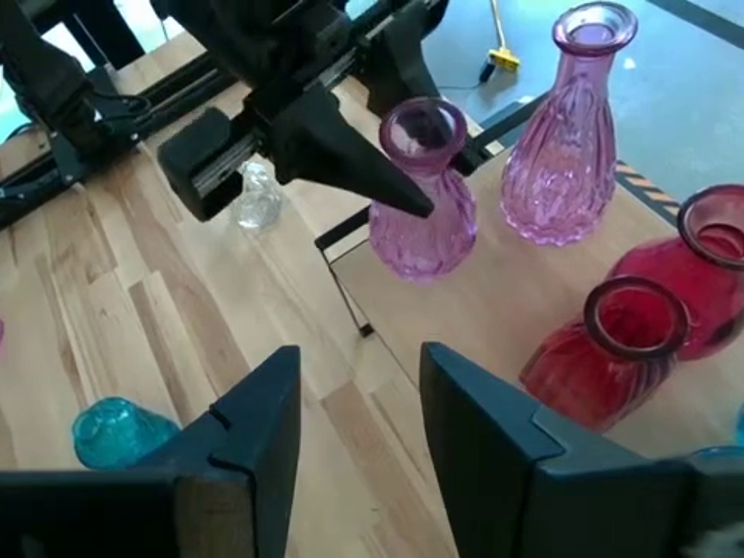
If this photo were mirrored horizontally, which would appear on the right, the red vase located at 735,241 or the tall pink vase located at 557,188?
the tall pink vase

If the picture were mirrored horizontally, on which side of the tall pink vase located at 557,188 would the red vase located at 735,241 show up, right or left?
left

